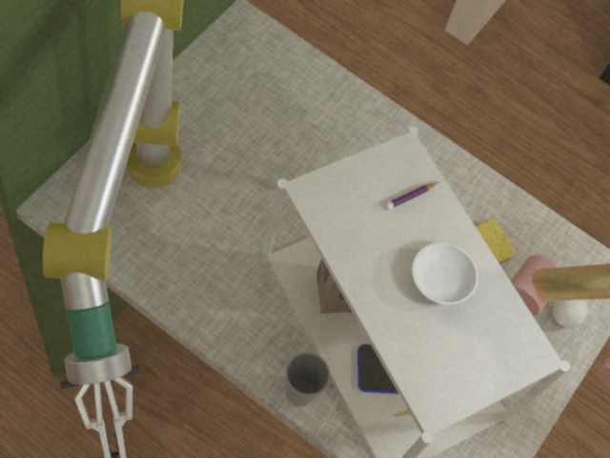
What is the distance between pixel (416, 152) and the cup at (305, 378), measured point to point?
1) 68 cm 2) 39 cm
2) 39 cm
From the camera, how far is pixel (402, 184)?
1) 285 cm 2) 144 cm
2) 144 cm
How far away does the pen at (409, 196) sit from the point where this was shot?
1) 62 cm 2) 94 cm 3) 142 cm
3) 142 cm
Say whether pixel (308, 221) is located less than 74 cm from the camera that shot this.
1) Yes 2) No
2) No
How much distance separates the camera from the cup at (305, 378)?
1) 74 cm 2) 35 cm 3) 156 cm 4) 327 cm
3) 156 cm
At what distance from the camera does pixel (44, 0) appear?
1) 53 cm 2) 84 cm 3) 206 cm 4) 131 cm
4) 131 cm
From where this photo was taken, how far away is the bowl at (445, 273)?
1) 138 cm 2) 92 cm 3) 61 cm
1) 138 cm
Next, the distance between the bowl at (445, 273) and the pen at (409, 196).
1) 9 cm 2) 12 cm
2) 12 cm
